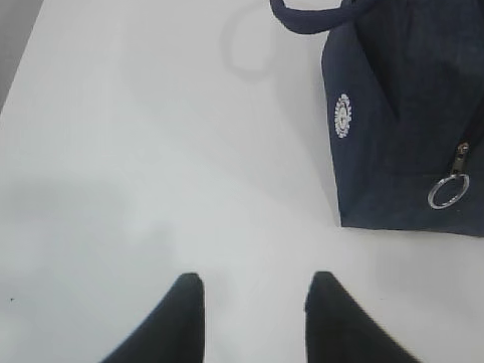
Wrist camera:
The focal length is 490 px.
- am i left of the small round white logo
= yes
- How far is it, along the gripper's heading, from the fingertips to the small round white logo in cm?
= 28.4
